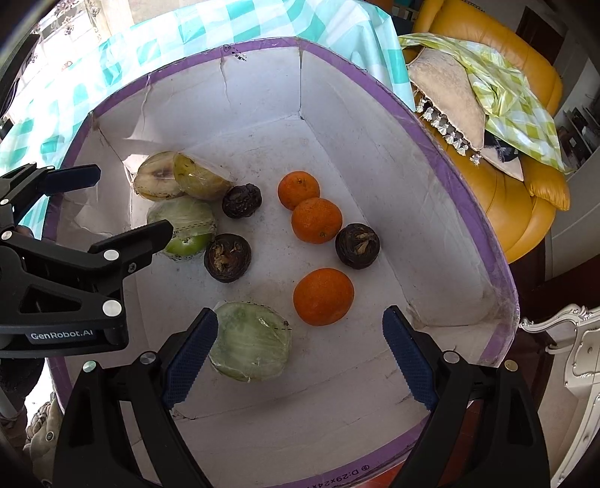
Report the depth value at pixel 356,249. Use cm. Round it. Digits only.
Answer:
18
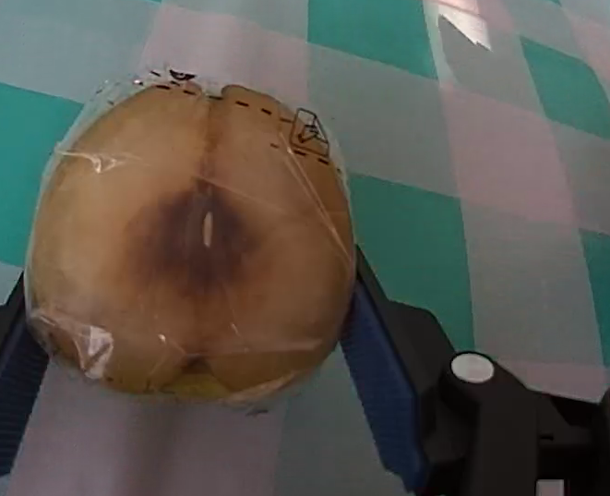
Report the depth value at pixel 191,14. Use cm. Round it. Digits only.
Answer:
19
